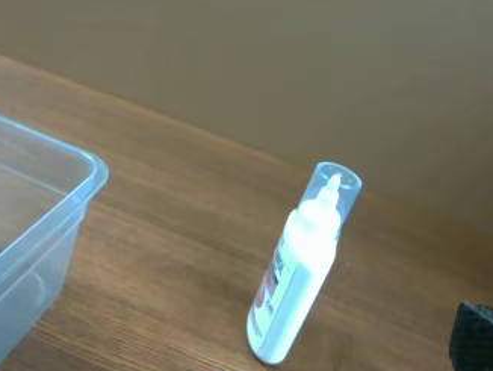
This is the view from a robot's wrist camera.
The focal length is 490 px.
Input: Tell me: right or left, which direction moves the gripper toward the white label @ (269, 297)?
[a] left
[b] right
Output: b
Input: As the camera sees it, how much left or right, up or down, and forward or back does the bottle @ (303, 259) need to travel to get to the white label @ (269, 297)?
[a] left: 2 centimetres, down: 3 centimetres, forward: 3 centimetres
[b] left: 2 centimetres, up: 3 centimetres, forward: 3 centimetres
Output: a
